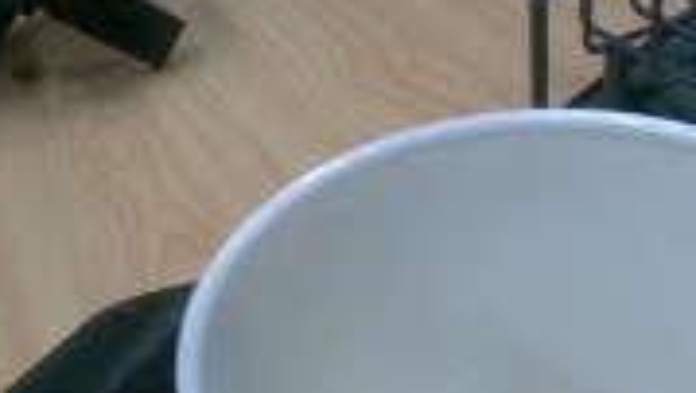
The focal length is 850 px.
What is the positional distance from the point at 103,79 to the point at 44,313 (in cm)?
15.6

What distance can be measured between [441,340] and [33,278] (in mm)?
194

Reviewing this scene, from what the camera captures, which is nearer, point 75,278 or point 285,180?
point 75,278

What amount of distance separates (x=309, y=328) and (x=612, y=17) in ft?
0.997

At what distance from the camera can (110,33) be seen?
14.61 inches

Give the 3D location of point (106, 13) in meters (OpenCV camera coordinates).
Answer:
(-0.095, -0.072, 0.365)

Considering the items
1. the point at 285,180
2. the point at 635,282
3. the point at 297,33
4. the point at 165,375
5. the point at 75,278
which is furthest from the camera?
the point at 297,33

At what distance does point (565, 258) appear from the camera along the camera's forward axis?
0.369 ft

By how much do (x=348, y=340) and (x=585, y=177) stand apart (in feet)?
0.118

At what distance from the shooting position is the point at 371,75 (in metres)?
0.359

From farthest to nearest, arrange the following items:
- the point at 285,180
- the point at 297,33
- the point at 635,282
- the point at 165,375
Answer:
the point at 297,33 → the point at 285,180 → the point at 635,282 → the point at 165,375

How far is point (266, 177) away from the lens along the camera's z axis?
30.6 centimetres

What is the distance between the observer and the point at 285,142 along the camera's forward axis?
32.5 cm

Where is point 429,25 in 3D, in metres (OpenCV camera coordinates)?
(0.038, -0.077, 0.393)

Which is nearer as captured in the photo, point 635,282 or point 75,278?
point 635,282

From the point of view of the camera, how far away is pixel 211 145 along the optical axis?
1.086 ft

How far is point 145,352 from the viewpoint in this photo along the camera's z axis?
80 millimetres

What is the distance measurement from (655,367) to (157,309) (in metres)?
0.069

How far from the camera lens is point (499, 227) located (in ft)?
0.363

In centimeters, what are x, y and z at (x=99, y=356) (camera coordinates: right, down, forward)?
(-2.2, 1.5, 7.9)

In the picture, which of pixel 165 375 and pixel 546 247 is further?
pixel 546 247

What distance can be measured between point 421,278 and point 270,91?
258 millimetres

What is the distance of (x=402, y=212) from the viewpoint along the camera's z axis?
105 mm
